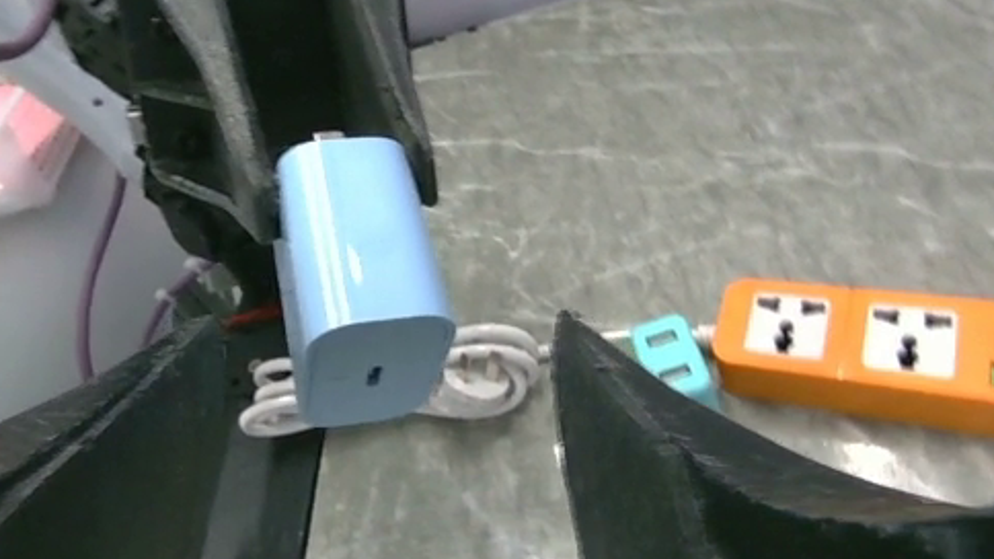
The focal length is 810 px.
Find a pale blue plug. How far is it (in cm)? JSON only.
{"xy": [366, 307], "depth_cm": 13.7}
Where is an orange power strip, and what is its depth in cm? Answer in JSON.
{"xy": [964, 364], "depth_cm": 33.4}
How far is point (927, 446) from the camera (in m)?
0.347
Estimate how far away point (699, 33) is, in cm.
58.1
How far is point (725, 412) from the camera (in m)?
0.393
